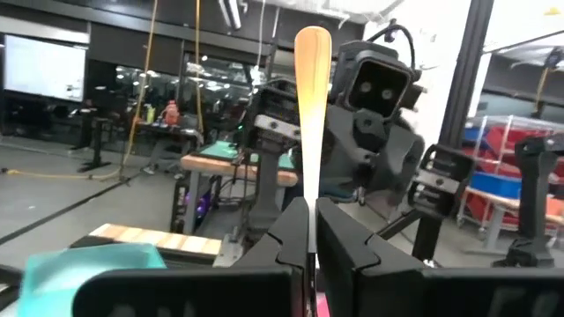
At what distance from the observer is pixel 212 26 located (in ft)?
14.366

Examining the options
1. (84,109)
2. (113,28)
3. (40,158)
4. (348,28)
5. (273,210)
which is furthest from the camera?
(348,28)

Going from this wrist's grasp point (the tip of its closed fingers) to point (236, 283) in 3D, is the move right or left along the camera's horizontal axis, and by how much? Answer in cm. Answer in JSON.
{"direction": "left", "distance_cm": 1.6}

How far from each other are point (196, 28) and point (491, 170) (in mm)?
4659

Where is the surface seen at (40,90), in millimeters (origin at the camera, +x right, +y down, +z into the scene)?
(-3542, -1028, 4082)

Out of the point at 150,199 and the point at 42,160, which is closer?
the point at 150,199

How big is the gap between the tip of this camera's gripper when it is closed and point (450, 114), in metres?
0.586

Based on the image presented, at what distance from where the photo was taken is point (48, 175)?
129.04 inches

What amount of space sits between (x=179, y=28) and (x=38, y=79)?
2.134 meters

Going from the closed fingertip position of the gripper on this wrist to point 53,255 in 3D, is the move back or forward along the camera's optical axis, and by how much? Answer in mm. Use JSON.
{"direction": "forward", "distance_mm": 363}

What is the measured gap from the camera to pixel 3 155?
3.653 meters

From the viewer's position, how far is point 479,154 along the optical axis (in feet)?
12.901

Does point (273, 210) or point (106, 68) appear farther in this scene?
point (106, 68)

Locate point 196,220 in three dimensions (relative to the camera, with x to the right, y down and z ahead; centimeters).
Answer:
(-69.7, 46.6, 223.6)

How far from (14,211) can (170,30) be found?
313.6cm

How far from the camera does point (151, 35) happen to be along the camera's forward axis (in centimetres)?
426.1

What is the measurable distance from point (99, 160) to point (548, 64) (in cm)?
701.7

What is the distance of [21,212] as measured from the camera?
7.758 feet

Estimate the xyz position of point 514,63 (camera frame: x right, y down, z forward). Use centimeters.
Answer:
(381.3, -162.2, 469.5)

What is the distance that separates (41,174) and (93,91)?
1139 millimetres

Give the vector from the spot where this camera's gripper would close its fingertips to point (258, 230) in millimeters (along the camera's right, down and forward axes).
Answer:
(-62, 118, 456)

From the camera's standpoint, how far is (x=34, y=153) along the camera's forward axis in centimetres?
396.4

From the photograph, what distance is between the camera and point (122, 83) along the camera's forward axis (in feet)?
13.997

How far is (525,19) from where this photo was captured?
276.1 cm

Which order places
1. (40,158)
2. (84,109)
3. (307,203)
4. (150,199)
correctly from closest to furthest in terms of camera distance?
(307,203)
(150,199)
(84,109)
(40,158)

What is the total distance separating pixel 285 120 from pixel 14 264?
2309 mm

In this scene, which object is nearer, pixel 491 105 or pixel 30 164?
pixel 30 164
